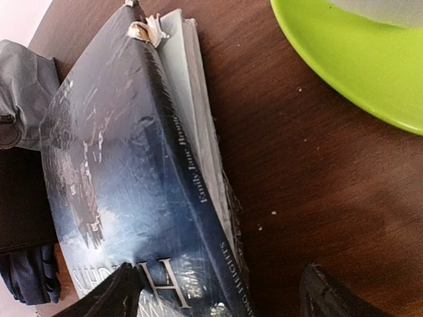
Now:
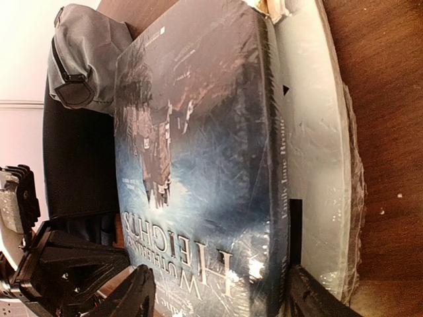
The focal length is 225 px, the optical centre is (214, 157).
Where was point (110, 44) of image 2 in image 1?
[36, 84]
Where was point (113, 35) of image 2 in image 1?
[39, 74]
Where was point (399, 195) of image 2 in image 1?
[273, 212]
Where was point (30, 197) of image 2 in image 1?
out of view
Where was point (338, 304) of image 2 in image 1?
on the gripper
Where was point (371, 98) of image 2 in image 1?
[240, 128]
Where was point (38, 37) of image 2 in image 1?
out of view
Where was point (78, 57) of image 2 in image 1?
[8, 97]
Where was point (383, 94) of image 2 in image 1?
[250, 124]
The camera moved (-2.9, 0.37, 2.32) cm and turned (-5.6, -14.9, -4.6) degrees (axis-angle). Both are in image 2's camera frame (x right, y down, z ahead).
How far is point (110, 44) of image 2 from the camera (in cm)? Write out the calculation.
Same point in image 1: (36, 84)
Lens distortion: too large to triangulate
Depth ≈ 21.3 cm
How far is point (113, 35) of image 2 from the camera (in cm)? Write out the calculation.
Same point in image 1: (39, 74)
Lens distortion: too large to triangulate
Depth ≈ 22.3 cm
